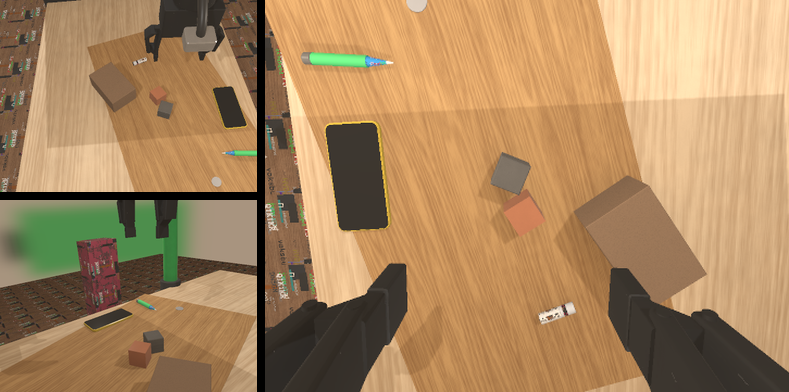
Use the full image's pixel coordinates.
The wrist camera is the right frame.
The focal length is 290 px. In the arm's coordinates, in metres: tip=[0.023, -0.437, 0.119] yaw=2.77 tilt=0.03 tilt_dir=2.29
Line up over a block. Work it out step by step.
Block: pixel (510, 173)
Where the gripper would land: (504, 181)
Offset right in the image ≈ 0.007 m
Offset up in the image ≈ 0.009 m
Image right, in the arm's axes = (cos(yaw), sin(yaw)) = (cos(2.77), sin(2.77)) = (-0.932, 0.363)
Image up, in the arm's axes = (-sin(yaw), cos(yaw)) = (-0.363, -0.932)
Move = offset right * image right + offset up * image up = 0.007 * (-0.932, 0.363) + 0.009 * (-0.363, -0.932) = (-0.010, -0.006) m
Target = tip + move = (0.023, -0.437) + (-0.010, -0.006) = (0.013, -0.443) m
Distance to move = sqrt((-0.010)^2 + (-0.006)^2) = 0.012 m
Lined up to begin with (within 0.02 m)? 0.012 < 0.02, so yes
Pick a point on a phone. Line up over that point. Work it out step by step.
Phone: pixel (359, 175)
Where the gripper would land: (504, 181)
Offset right in the image ≈ -0.184 m
Offset up in the image ≈ -0.001 m
Image right, in the arm's axes = (cos(yaw), sin(yaw)) = (cos(2.77), sin(2.77)) = (-0.932, 0.363)
Image up, in the arm's axes = (-sin(yaw), cos(yaw)) = (-0.363, -0.932)
Move = offset right * image right + offset up * image up = -0.184 * (-0.932, 0.363) + (-0.001) * (-0.363, -0.932) = (0.172, -0.066) m
Target = tip + move = (0.023, -0.437) + (0.172, -0.066) = (0.195, -0.503) m
Distance to move = sqrt(0.172^2 + (-0.066)^2) = 0.184 m
Lined up to begin with (within 0.02 m)? 0.184 >= 0.02, so no
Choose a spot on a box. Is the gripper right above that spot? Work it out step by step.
Box: pixel (640, 238)
Where the gripper would land: (504, 181)
Offset right in the image ≈ 0.157 m
Offset up in the image ≈ -0.061 m
Image right, in the arm's axes = (cos(yaw), sin(yaw)) = (cos(2.77), sin(2.77)) = (-0.932, 0.363)
Image up, in the arm's axes = (-sin(yaw), cos(yaw)) = (-0.363, -0.932)
Move = offset right * image right + offset up * image up = 0.157 * (-0.932, 0.363) + (-0.061) * (-0.363, -0.932) = (-0.124, 0.114) m
Target = tip + move = (0.023, -0.437) + (-0.124, 0.114) = (-0.101, -0.323) m
Distance to move = sqrt((-0.124)^2 + 0.114^2) = 0.168 m
Lined up (within 0.02 m)? 0.168 >= 0.02, so no
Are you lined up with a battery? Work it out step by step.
Battery: pixel (557, 313)
Where the gripper would land: (504, 181)
Offset right in the image ≈ 0.073 m
Offset up in the image ≈ -0.188 m
Image right, in the arm's axes = (cos(yaw), sin(yaw)) = (cos(2.77), sin(2.77)) = (-0.932, 0.363)
Image up, in the arm's axes = (-sin(yaw), cos(yaw)) = (-0.363, -0.932)
Move = offset right * image right + offset up * image up = 0.073 * (-0.932, 0.363) + (-0.188) * (-0.363, -0.932) = (0.000, 0.202) m
Target = tip + move = (0.023, -0.437) + (0.000, 0.202) = (0.023, -0.235) m
Distance to move = sqrt(0.000^2 + 0.202^2) = 0.202 m
Lined up (within 0.02 m)? 0.202 >= 0.02, so no
